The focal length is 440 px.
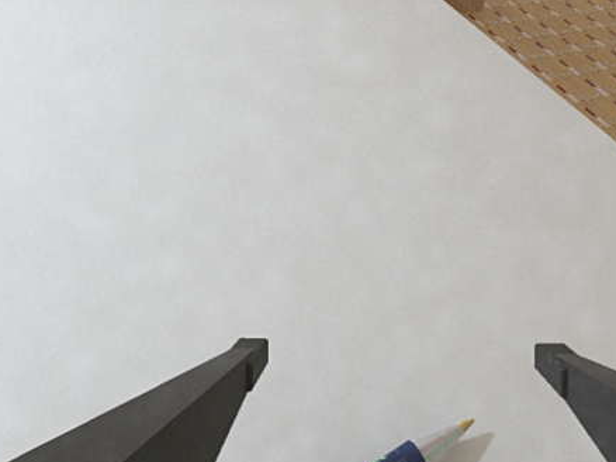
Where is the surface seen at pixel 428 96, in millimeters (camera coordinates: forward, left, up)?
(348, -99, 111)

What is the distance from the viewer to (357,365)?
0.209m

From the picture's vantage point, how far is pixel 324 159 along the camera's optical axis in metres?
0.298

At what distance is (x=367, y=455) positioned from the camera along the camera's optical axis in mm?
186

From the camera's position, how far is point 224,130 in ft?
1.034

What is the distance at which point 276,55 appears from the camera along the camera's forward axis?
380 mm

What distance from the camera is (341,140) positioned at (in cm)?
31.1

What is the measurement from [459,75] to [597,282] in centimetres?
21.6

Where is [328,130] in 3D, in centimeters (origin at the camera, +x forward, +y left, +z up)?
(31.7, -1.6, 7.4)

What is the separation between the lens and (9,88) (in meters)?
0.340

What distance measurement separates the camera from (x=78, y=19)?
40.8 cm

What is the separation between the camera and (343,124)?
0.322m

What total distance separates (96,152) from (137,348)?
14.4 cm

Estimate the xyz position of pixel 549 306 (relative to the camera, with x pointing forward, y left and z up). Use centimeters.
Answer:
(22.7, -13.0, -4.1)
